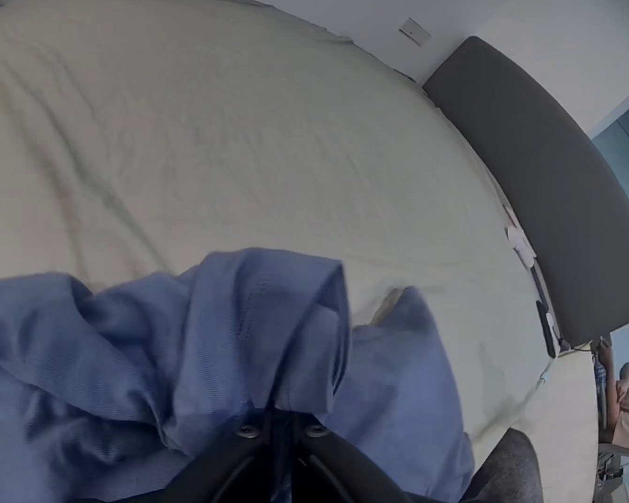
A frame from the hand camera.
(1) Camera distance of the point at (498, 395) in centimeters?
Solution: 25.9cm
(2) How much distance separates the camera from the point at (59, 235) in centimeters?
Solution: 9.8cm
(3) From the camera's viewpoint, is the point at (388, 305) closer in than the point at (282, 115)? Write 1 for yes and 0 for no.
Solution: 1
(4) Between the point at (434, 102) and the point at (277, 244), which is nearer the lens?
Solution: the point at (277, 244)
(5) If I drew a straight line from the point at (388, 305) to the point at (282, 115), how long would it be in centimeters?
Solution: 22.5cm
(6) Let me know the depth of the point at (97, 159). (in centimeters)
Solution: 13.3cm
